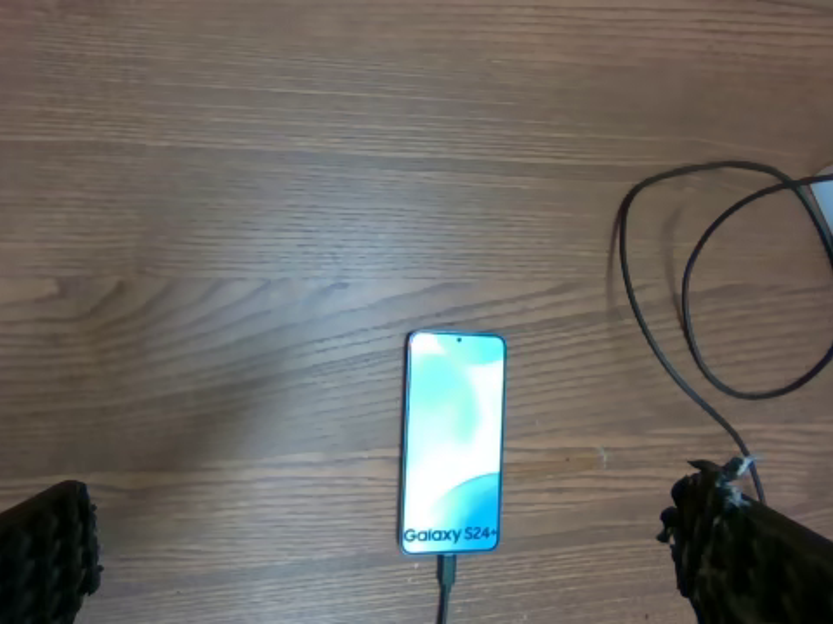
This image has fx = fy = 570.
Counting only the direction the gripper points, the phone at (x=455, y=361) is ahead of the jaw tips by twenty-eight centimetres.
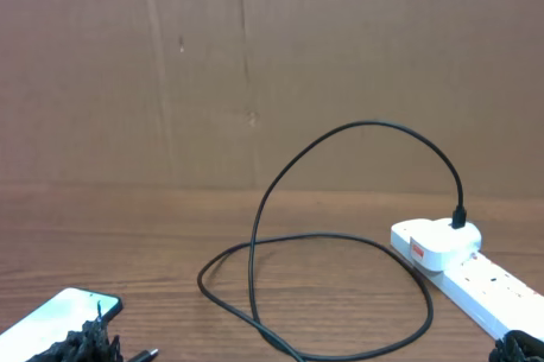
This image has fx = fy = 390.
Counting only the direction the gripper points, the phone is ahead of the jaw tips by twenty-one centimetres.
